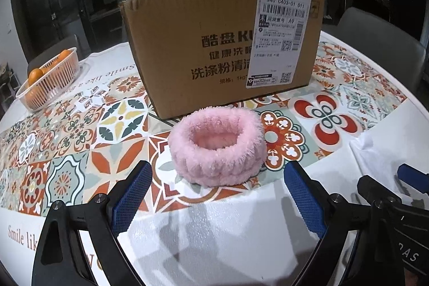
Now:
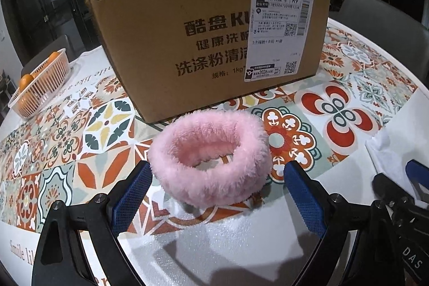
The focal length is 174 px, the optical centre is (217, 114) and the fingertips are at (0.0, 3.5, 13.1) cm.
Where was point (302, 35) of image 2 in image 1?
[296, 50]
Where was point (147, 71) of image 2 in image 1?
[167, 74]
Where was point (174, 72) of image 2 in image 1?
[189, 76]
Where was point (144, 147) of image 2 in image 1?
[157, 139]
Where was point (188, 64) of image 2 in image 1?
[201, 70]
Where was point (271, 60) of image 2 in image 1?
[269, 70]
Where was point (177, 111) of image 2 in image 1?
[188, 110]
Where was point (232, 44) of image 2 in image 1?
[238, 56]
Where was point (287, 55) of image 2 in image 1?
[283, 66]
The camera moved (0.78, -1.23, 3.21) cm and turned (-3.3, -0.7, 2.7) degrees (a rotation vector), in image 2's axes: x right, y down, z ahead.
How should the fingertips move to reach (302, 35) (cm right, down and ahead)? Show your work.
Match in image 1: (296, 50)
Lens distortion: too large to triangulate
Estimated depth: about 15.6 cm
Right of the camera: about 9.0 cm
Down from the camera: about -8.3 cm
Offset = (right, down, depth) - fingertips = (9.0, -8.3, 15.6) - (0.0, 3.5, 13.1) = (9.0, -11.8, 2.5) cm
Between the fingers? no
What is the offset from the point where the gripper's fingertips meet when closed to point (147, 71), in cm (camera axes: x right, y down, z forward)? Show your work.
Match in image 1: (167, 74)
Lens distortion: too large to triangulate
Estimated depth: about 13.6 cm
Right of the camera: about -6.0 cm
Down from the camera: about -3.6 cm
Offset = (right, down, depth) - fingertips = (-6.0, -3.6, 13.6) - (0.0, 3.5, 13.1) = (-6.0, -7.1, 0.5) cm
Between the fingers? no
